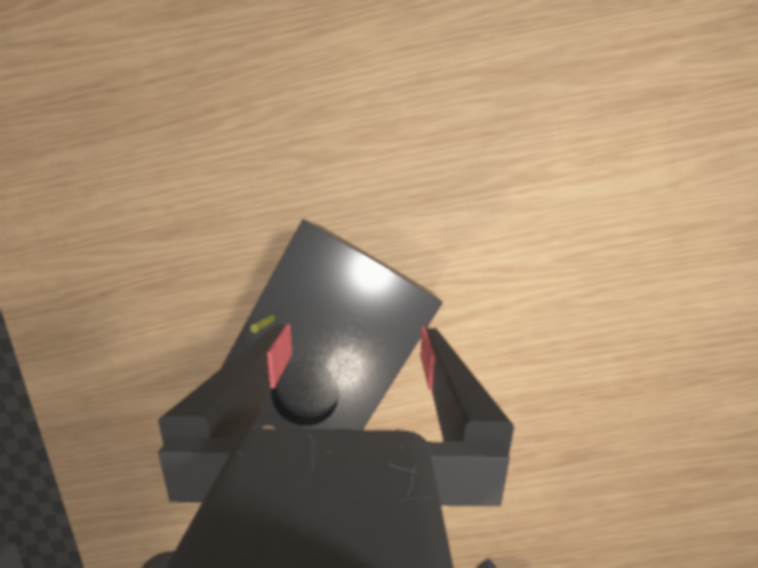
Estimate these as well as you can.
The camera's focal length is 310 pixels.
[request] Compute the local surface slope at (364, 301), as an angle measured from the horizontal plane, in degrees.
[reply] 0
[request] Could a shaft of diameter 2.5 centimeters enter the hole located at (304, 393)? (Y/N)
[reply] Y
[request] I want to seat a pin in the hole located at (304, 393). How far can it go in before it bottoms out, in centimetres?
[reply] 1.3
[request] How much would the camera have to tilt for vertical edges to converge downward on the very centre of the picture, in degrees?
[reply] 7
